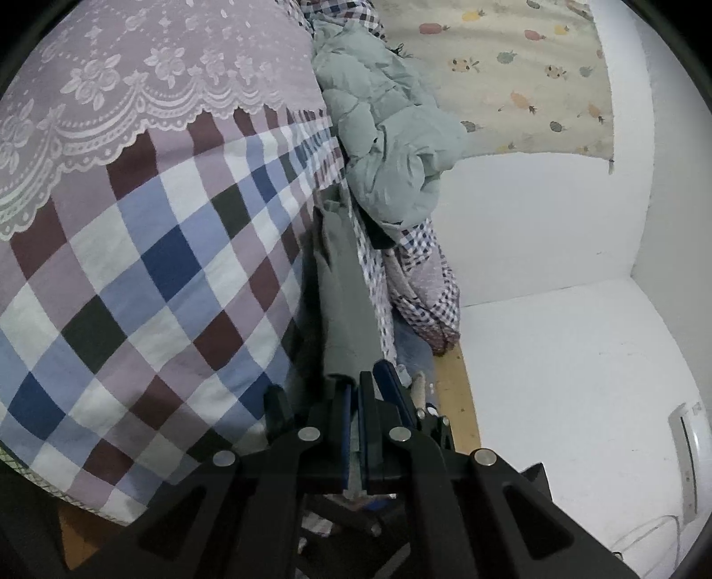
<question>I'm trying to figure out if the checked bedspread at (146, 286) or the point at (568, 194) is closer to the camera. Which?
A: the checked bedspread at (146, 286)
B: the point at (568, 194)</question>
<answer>A</answer>
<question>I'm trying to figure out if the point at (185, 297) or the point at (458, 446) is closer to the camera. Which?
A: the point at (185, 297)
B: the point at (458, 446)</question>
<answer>A</answer>
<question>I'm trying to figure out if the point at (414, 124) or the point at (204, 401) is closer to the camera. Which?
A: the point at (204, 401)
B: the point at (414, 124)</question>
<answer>A</answer>
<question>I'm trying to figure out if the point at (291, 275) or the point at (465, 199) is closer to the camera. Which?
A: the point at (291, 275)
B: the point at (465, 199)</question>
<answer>A</answer>
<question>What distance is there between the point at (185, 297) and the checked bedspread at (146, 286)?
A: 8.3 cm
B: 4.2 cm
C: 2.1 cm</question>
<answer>C</answer>
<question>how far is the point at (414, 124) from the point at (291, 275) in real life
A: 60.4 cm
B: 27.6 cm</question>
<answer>A</answer>
